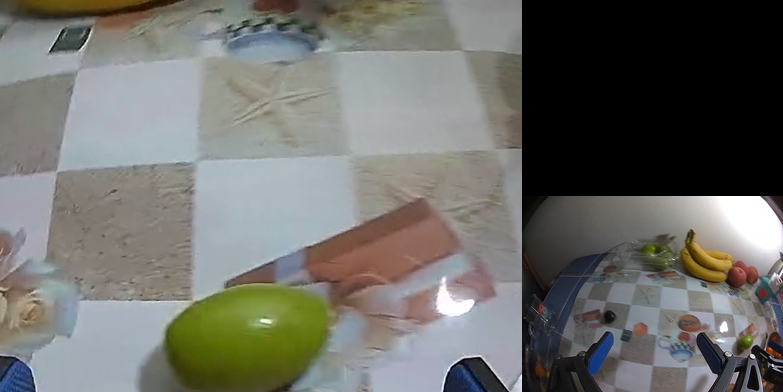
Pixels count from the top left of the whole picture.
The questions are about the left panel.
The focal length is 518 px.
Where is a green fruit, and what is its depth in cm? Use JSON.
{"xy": [249, 340], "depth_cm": 15.7}
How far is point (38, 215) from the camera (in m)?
0.225
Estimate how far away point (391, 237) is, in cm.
19.9
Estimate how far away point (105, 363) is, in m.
0.191
